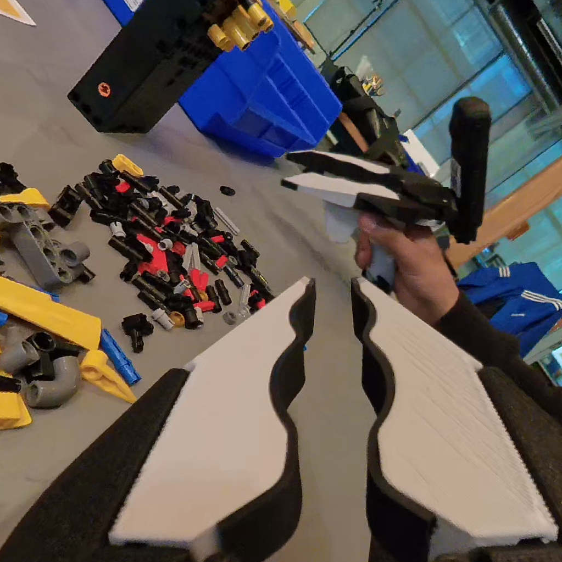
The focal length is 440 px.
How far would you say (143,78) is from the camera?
0.27 m

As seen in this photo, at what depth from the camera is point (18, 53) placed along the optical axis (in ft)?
0.89

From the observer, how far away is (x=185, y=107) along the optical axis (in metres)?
0.42

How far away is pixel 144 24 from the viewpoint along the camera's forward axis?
0.848 ft

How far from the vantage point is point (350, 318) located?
0.43 metres

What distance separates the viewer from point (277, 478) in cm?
6.9

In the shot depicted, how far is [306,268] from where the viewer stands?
16.45 inches

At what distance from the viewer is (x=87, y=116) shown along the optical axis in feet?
0.92

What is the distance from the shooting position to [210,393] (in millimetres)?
89
